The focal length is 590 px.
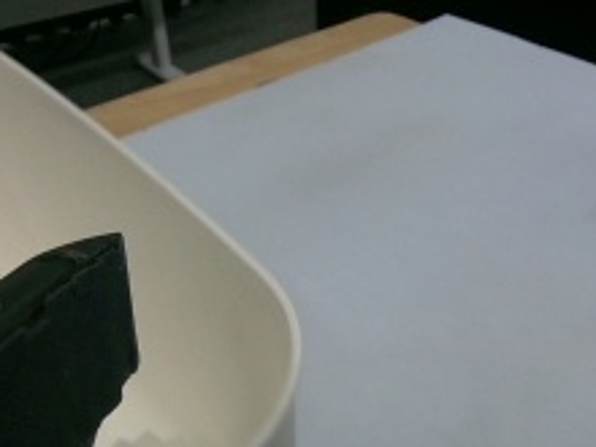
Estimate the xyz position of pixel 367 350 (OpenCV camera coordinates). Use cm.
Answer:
(3.6, 6.6, 30.1)

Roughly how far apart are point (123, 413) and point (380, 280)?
0.504 ft

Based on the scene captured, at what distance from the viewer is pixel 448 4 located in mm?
1463

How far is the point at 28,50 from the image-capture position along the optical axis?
2140 millimetres

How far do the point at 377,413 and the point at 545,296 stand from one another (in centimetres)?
13.0

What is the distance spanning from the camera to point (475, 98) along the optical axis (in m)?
0.52

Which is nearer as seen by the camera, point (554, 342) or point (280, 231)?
point (554, 342)

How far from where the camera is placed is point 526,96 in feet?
1.73

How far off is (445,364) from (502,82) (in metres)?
0.35

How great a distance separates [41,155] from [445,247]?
232 millimetres

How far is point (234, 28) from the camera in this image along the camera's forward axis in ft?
7.60

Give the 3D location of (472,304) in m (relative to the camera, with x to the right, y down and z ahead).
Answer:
(0.100, 0.046, 0.325)

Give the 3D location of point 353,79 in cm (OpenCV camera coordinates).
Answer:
(5.3, -13.4, 55.1)

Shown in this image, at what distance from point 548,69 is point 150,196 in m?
0.52

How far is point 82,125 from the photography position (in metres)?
0.20

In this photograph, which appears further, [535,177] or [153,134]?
[153,134]

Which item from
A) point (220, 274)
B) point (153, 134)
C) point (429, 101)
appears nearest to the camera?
point (220, 274)

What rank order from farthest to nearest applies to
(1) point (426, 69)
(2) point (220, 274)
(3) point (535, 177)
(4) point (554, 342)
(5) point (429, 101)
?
1. (1) point (426, 69)
2. (5) point (429, 101)
3. (3) point (535, 177)
4. (4) point (554, 342)
5. (2) point (220, 274)

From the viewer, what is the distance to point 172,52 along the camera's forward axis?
7.029 feet

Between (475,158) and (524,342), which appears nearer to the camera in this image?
(524,342)

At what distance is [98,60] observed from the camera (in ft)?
6.83

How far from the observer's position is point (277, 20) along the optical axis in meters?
2.39

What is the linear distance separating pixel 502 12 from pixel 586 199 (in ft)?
3.56
